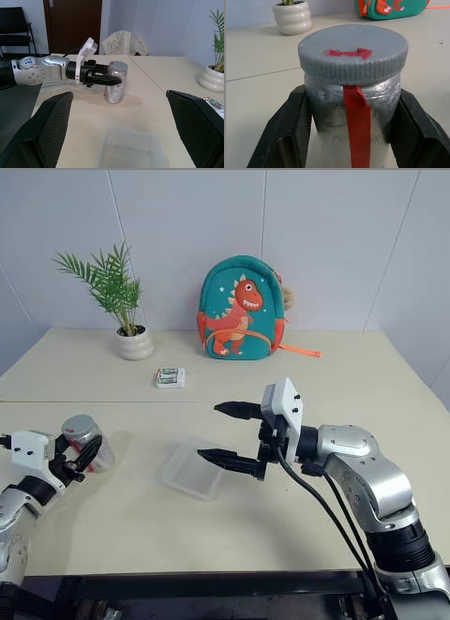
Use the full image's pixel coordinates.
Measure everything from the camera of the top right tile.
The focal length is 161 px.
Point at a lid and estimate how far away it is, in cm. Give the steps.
Position in the image: (352, 53)
Edges: (299, 54), (406, 54)
Size in pixels = 406 - 299 = 107 px
Actual size ~ 4.2 cm
Distance from the camera = focal length * actual size / size in pixels = 161 * 4.2 / 107 = 6.3 cm
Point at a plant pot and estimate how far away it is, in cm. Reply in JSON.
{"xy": [292, 18], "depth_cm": 44.9}
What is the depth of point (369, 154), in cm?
7.3
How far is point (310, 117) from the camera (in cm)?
8.1
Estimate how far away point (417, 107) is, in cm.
6.7
